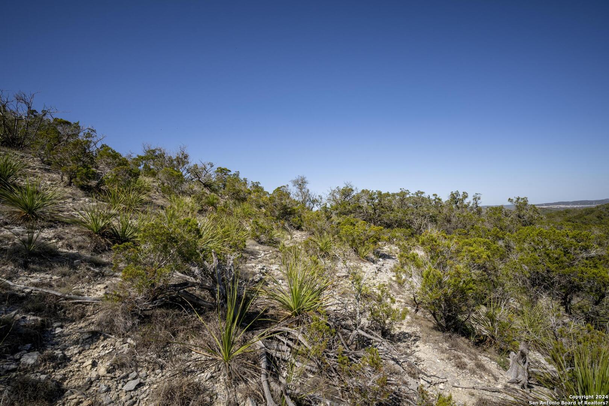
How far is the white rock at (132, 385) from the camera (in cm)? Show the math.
Opposite edges: (125, 391), (139, 378)
Actual size ≈ 22.9 cm
Size in the image = √((139 − 125)² + (391 − 378)²) = 19 px
Focal length ≈ 220 px
Depth = focal length × actual size ÷ size in the image = 220 × 22.9 ÷ 19 = 265.2 cm
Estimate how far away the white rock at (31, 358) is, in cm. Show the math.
Opposite edges: (20, 361), (40, 354)
Actual size ≈ 24.7 cm
Size in the image = √((40 − 20)² + (361 − 354)²) = 21 px
Depth = focal length × actual size ÷ size in the image = 220 × 24.7 ÷ 21 = 258.8 cm
